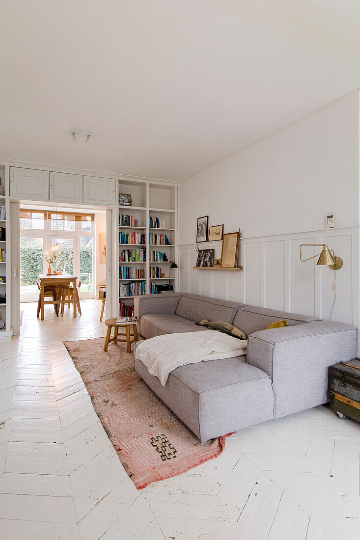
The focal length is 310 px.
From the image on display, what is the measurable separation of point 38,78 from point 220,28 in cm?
151

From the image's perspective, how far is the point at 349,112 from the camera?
8.68 feet

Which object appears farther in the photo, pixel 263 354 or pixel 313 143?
pixel 313 143

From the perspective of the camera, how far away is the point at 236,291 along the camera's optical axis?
13.5 feet

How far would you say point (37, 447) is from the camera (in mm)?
2002

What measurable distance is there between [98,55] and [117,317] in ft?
11.1

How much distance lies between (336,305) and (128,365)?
7.34 ft

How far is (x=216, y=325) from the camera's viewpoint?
349 centimetres

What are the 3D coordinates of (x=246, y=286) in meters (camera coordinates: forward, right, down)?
(3.91, 0.84, 0.21)

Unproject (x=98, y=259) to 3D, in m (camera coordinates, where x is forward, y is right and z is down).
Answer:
(9.69, -2.55, -0.32)

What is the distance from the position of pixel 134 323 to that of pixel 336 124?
123 inches

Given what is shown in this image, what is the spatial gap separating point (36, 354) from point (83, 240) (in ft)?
20.3

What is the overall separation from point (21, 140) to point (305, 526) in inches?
174

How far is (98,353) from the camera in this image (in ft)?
12.9

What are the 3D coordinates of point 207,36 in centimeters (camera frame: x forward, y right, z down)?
(201, 18, -152)

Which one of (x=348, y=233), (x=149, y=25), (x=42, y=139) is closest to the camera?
(x=149, y=25)

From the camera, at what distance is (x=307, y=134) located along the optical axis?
3.06 metres

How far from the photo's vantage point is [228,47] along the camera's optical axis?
6.99 ft

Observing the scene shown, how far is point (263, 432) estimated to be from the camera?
2178mm

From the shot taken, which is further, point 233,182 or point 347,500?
point 233,182

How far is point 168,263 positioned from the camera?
6027mm

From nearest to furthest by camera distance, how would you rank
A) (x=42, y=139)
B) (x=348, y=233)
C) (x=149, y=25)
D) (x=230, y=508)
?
(x=230, y=508) < (x=149, y=25) < (x=348, y=233) < (x=42, y=139)

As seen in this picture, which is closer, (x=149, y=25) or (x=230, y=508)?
(x=230, y=508)
